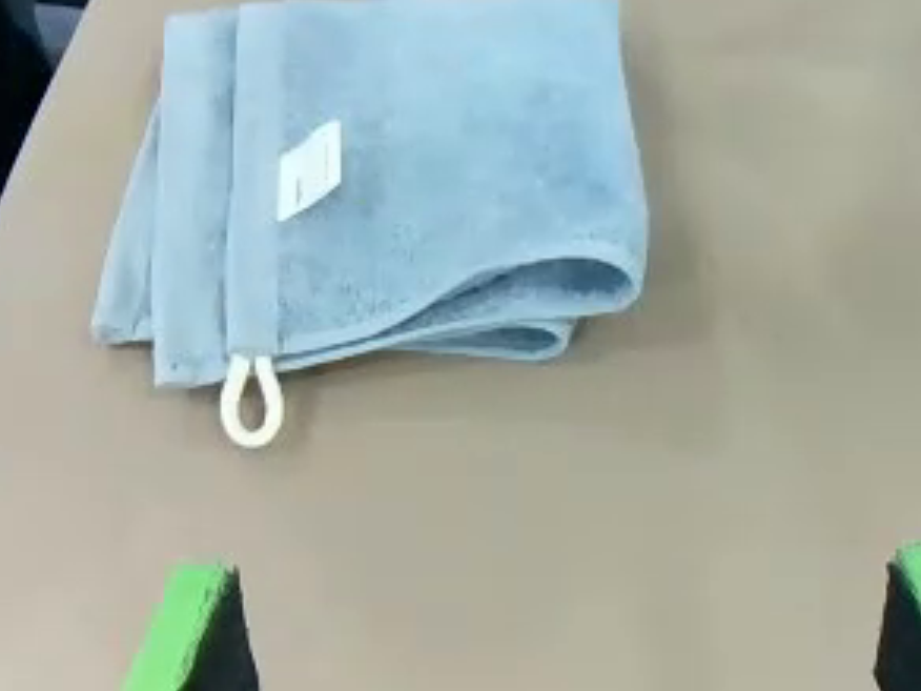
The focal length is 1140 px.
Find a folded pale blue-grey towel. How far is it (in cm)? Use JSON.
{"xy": [398, 171], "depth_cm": 44.8}
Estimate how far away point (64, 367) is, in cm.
39.8
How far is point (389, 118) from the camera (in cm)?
46.3
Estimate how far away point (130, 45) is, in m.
0.49
